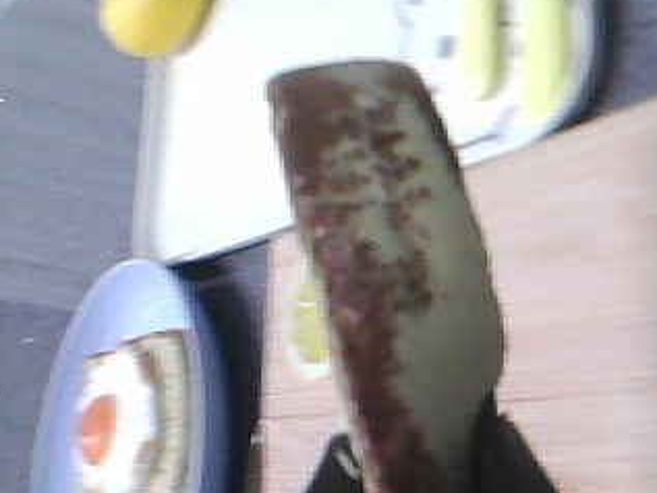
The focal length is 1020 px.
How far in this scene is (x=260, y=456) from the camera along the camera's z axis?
0.483 meters

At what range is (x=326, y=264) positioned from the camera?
0.325ft

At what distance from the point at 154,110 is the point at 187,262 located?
12.7cm

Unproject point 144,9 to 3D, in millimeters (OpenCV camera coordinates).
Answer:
(-107, -138, 603)

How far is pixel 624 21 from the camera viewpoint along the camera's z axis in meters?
0.332

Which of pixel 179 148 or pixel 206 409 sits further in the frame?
pixel 179 148

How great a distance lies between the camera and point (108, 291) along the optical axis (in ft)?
2.004

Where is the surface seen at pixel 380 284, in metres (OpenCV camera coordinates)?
(0.005, 0.004, 0.098)

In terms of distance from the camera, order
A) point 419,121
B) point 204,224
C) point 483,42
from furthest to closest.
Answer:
point 204,224 → point 483,42 → point 419,121

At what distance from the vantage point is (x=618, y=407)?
0.285m

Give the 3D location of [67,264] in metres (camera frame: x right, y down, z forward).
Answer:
(-0.188, 0.012, 0.758)

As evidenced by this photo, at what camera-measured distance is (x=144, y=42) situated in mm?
622

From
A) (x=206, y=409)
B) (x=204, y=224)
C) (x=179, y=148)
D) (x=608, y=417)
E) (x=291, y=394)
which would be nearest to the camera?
(x=608, y=417)

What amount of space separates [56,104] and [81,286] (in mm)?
197

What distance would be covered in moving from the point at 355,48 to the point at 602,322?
221 mm

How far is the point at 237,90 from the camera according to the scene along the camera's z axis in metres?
0.568

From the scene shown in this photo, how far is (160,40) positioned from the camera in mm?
620

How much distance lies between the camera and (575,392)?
0.300 metres

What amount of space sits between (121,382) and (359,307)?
47.2 centimetres

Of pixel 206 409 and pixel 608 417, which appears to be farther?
pixel 206 409

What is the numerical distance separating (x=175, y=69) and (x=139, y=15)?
4.9 centimetres

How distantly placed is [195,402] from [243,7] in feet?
0.734
